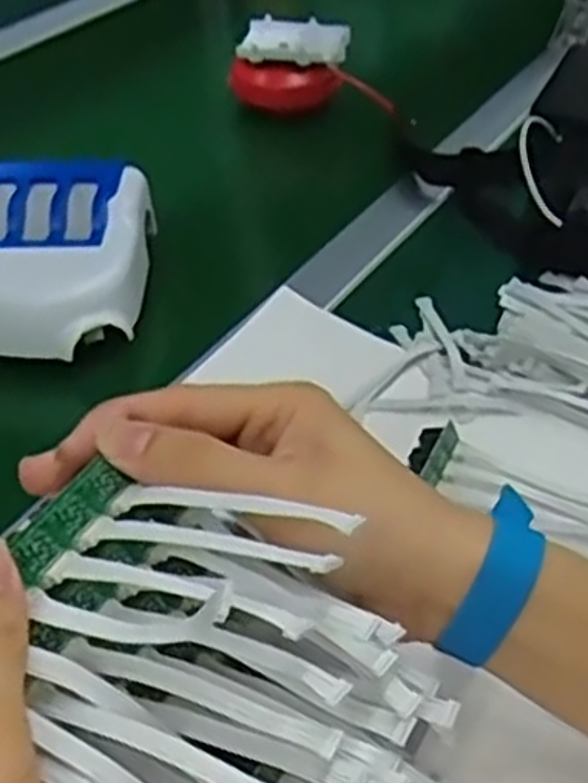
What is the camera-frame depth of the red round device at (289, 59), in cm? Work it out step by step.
Edge pixels: (232, 63), (344, 62)
Actual span across the view ~ 9.8 cm
Span in pixels = sqrt((344 - 232)**2 + (63 - 62)**2) = 112 px
Focal length ~ 970 px
Depth = focal length * actual span / span in pixels = 970 * 9.8 / 112 = 84.9 cm
